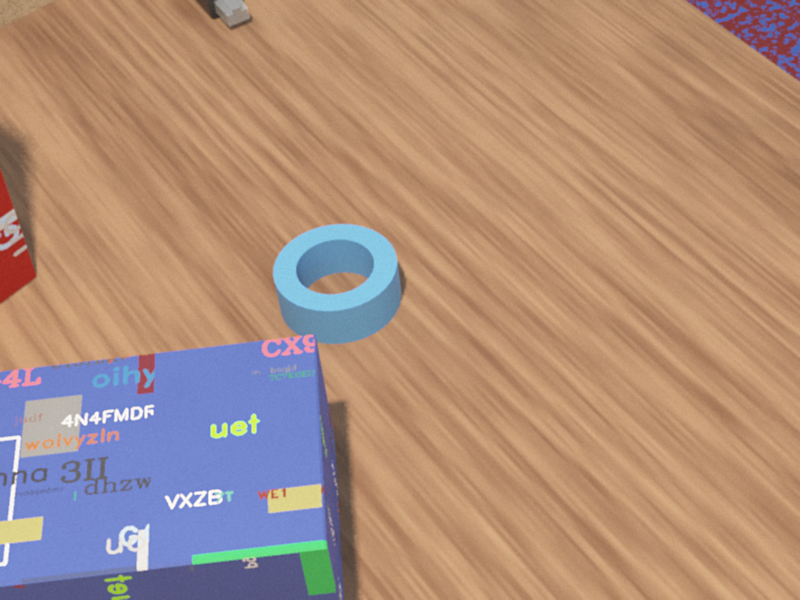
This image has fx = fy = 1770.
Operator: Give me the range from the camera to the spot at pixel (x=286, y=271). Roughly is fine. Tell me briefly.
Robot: 714 mm from the camera.
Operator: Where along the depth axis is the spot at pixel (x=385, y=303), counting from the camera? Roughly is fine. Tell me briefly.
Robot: Maybe 707 mm.
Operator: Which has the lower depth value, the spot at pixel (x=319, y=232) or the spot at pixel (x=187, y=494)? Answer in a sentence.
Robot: The closer one is the spot at pixel (x=187, y=494).
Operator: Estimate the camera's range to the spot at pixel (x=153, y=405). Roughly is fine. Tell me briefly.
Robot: Estimated at 617 mm.
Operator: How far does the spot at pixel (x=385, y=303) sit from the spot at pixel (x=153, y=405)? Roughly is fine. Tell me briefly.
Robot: ~126 mm
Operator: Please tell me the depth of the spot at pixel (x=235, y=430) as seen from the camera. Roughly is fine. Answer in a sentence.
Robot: It's roughly 605 mm from the lens.
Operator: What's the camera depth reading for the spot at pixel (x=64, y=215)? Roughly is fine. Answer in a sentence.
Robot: That's 781 mm.
